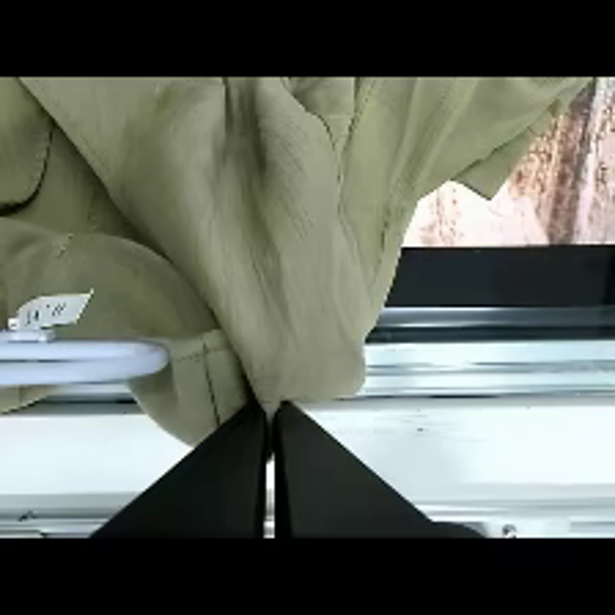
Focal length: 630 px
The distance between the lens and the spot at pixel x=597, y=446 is 443 mm.
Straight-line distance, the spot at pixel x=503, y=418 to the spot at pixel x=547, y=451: 42 mm.
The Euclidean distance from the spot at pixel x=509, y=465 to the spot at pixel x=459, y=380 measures 76 mm.
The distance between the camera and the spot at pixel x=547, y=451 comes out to 445 mm.
